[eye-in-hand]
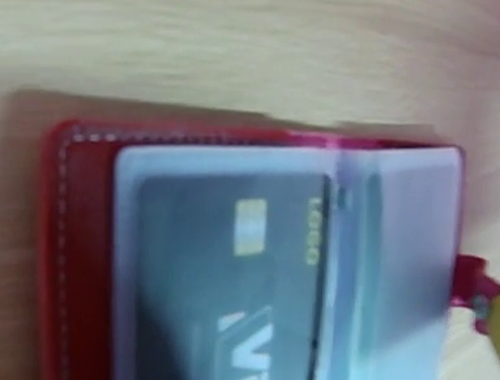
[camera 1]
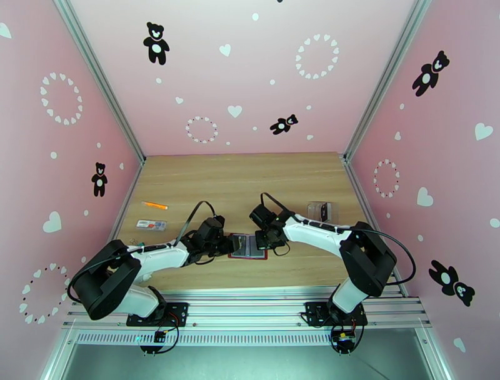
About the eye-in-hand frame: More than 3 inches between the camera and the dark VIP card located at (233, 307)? Yep.
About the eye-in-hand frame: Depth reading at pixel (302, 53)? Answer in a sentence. Seen from the camera, pixel (302, 53) lies at a depth of 5.2 inches.
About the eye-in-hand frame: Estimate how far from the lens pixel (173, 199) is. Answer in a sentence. The camera sees pixel (173, 199) at a depth of 3.7 inches.
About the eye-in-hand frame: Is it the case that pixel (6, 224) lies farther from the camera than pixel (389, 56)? Nope.
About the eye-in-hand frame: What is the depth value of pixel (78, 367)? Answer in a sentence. The distance from the camera to pixel (78, 367) is 3.4 inches.
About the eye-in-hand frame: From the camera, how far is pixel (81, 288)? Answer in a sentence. Relative to the camera, pixel (81, 288) sits at a depth of 3.4 inches.
